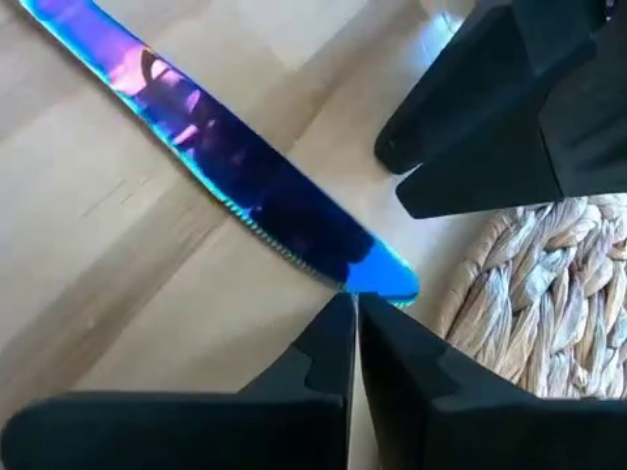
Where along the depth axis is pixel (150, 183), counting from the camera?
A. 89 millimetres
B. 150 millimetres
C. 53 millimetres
A
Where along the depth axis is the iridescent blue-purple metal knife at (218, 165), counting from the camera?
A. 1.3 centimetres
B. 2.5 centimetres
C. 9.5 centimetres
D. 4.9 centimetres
C
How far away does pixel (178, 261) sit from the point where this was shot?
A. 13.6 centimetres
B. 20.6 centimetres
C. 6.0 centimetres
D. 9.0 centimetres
D
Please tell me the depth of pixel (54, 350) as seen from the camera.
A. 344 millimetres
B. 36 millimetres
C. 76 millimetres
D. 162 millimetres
C
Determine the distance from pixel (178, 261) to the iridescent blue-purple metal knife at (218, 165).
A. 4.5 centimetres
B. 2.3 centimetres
B
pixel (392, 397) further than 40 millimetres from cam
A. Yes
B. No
A
